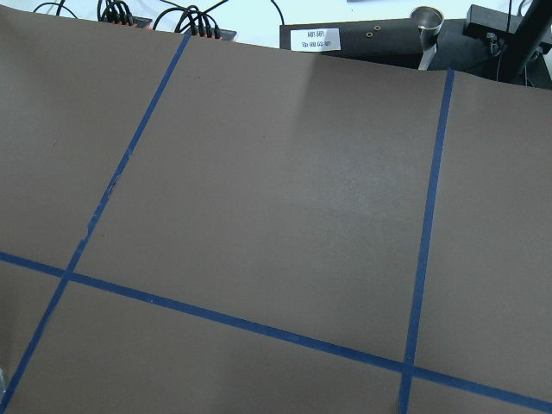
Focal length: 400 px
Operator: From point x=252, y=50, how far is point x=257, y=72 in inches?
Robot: roughly 1.7 inches
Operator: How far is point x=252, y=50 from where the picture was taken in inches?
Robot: roughly 23.8 inches
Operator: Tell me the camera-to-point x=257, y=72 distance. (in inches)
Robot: roughly 23.1 inches
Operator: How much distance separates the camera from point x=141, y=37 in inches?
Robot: roughly 25.0 inches
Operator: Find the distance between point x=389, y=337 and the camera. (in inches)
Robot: roughly 16.7 inches
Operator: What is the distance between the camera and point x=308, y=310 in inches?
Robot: roughly 17.4 inches
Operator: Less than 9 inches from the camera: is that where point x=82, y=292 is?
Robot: no
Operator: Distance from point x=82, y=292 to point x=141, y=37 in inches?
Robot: roughly 16.0 inches
